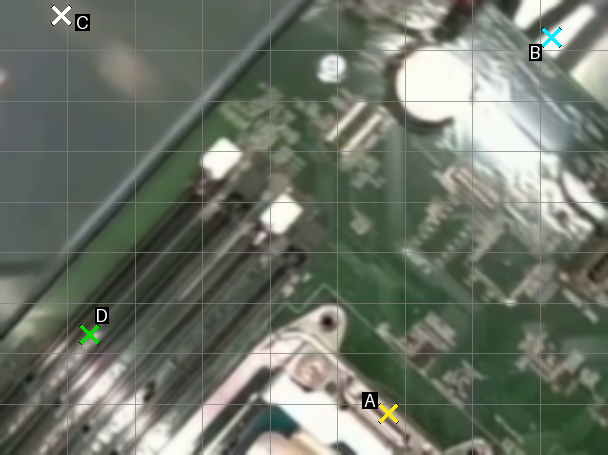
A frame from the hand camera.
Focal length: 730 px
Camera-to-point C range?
Approx. 9.9 centimeters
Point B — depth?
Approx. 22.3 centimeters
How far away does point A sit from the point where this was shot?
Approx. 19.4 centimeters
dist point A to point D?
Approx. 8.4 centimeters
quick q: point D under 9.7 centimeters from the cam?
No
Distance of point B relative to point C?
Approx. 16.6 centimeters
